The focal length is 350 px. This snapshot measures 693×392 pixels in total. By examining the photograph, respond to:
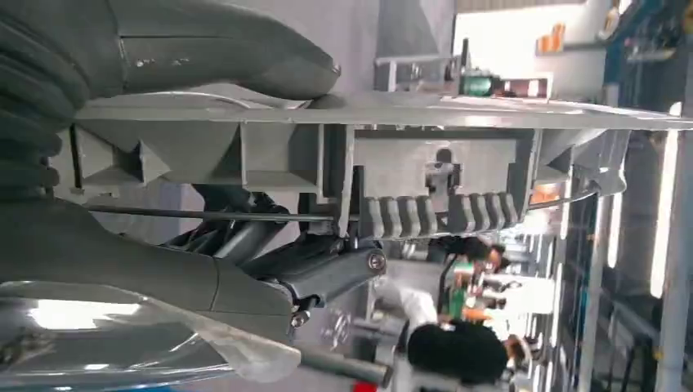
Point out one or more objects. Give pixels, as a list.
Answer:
- wheel cover (426, 171)

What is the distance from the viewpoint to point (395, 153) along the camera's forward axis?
10.3 centimetres
